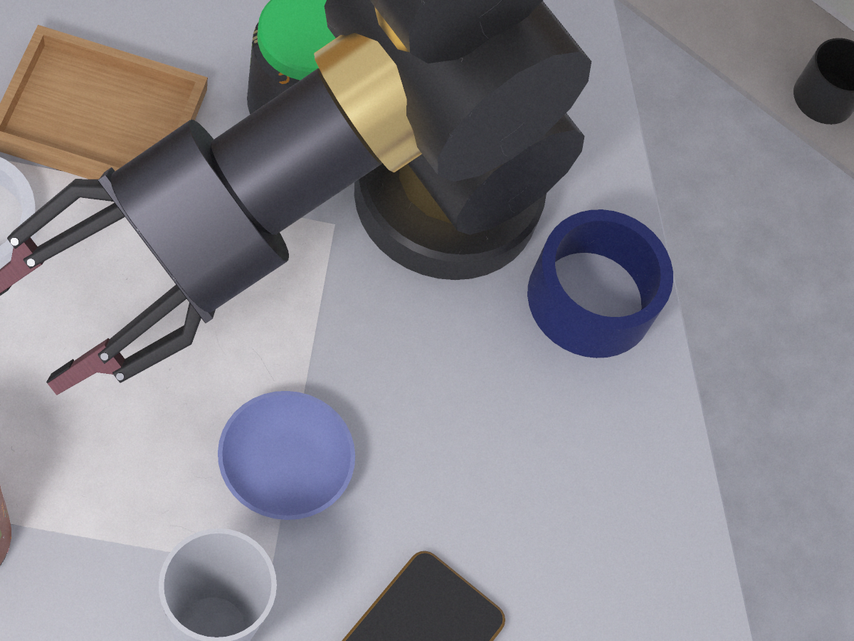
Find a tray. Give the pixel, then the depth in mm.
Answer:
[92, 104], 1108 mm

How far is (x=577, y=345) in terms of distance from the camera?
1.073 metres

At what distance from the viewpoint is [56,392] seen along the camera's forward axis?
2.957ft

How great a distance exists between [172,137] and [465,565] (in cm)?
34.6

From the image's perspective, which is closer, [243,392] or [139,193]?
[139,193]

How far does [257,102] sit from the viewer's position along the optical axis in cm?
109.7

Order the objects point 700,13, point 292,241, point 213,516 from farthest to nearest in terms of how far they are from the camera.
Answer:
point 700,13 > point 292,241 > point 213,516

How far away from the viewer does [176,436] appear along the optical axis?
3.315 ft

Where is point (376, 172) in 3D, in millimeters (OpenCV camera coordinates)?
(-36, -106, 1085)

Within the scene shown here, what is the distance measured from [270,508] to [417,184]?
0.807 ft

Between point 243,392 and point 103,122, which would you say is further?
point 103,122

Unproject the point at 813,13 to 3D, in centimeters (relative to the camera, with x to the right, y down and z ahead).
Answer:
(56.8, -45.1, 223.7)

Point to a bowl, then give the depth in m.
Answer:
(286, 455), 1.013 m

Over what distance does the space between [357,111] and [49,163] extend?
0.340m

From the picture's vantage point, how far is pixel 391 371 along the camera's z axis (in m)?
1.057

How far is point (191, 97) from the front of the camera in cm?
110.8

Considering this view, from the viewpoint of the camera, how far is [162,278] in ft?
3.475

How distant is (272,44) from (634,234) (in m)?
0.287

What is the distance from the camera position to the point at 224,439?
992mm
